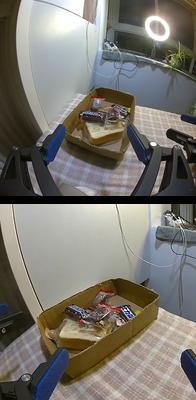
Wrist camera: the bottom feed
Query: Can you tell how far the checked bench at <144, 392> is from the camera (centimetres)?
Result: The depth is 17.9 cm.
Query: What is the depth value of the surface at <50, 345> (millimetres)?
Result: Looks like 260 mm.
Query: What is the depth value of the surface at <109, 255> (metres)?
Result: It's about 0.522 m away.
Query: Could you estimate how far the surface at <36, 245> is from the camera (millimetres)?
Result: I'd say 330 mm.
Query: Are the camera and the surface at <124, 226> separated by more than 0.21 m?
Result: yep
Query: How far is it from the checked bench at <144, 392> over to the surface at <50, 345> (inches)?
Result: Looks like 7.9 in.
